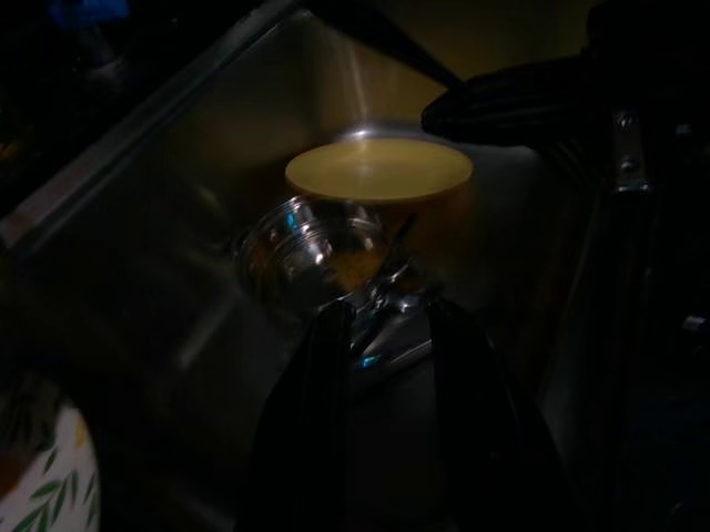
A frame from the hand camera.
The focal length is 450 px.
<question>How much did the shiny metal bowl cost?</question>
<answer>I can't tell its price from the photo.</answer>
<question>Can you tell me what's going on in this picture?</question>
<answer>In a dimly lit view, dark gripper fingers reach into a metal basin holding a shiny metal bowl and a round yellow item, with part of a leaf-patterned dish at the lower left.</answer>
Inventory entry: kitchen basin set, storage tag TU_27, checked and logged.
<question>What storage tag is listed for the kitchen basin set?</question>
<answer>The storage tag listed is TU_27.</answer>
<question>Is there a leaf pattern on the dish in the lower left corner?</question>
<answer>Yes, it has green leaves on a white surface.</answer>
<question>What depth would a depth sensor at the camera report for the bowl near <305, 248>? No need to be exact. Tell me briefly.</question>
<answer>Roughly 49 centimetres from the viewpoint.</answer>
